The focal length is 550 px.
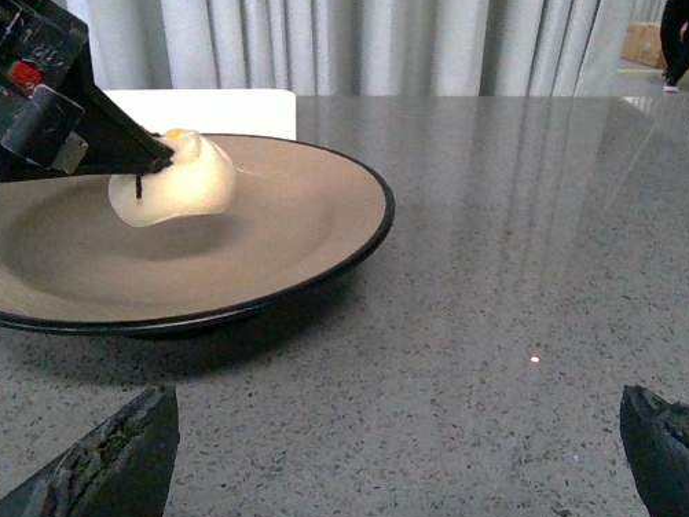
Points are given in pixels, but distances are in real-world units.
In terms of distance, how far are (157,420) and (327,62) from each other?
25.54 inches

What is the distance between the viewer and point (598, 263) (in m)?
0.326

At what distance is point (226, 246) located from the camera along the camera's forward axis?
29.1 centimetres

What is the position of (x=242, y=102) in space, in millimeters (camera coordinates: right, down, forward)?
(-117, -180, 638)

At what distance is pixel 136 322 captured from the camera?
186 mm

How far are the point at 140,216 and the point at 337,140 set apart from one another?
0.298 m

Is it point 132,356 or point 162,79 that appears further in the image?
point 162,79

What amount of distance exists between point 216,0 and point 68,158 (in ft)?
1.674

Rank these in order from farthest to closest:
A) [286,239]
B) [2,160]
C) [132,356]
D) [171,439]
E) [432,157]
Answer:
[432,157] → [286,239] → [132,356] → [2,160] → [171,439]

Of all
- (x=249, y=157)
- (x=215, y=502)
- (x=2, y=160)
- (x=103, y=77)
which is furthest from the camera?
(x=103, y=77)

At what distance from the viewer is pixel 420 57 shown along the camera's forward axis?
71.2 centimetres

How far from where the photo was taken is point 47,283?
0.813 feet

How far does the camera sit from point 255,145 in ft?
1.195

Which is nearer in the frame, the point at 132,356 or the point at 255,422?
the point at 255,422

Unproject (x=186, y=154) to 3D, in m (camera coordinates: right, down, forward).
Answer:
(-0.075, -0.049, 0.261)

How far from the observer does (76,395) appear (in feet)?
0.725

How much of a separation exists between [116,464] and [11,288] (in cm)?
17.9

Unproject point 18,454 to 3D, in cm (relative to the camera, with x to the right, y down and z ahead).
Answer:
(-11.8, 7.1, 19.4)

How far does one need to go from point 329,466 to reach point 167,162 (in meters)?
0.157

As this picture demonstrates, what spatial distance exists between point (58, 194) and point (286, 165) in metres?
0.133

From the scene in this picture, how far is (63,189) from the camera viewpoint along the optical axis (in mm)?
311

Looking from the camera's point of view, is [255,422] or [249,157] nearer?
[255,422]

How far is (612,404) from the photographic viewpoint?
220 millimetres
